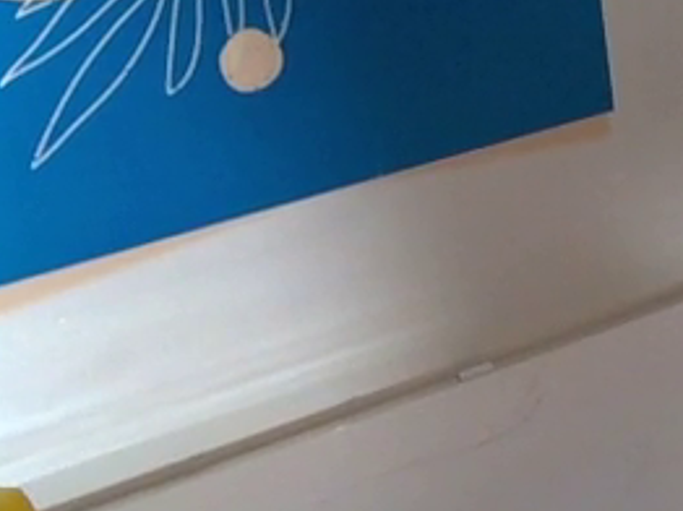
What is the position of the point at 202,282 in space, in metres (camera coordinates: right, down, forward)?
(-0.080, 0.015, 0.610)

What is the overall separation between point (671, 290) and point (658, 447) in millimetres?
207

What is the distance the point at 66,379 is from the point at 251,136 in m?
0.172

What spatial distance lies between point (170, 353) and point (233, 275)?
5.8 centimetres

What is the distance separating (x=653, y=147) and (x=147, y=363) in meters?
0.353

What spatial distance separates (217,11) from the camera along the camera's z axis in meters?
0.566

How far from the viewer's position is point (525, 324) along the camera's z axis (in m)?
0.684

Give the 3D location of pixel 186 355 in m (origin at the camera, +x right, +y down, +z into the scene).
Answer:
(-0.089, 0.057, 0.620)

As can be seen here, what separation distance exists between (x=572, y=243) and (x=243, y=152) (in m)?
0.231

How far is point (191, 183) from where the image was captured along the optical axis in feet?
1.938

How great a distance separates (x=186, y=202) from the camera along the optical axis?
1.945 ft

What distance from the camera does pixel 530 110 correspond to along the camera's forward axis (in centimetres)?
63.8

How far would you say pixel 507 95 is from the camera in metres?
0.631

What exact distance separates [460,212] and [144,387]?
0.709 ft

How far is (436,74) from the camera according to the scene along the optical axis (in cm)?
61.3

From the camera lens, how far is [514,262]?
2.189ft

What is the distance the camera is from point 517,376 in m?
0.628

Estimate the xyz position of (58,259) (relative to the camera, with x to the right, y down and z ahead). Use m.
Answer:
(-0.154, 0.001, 0.583)
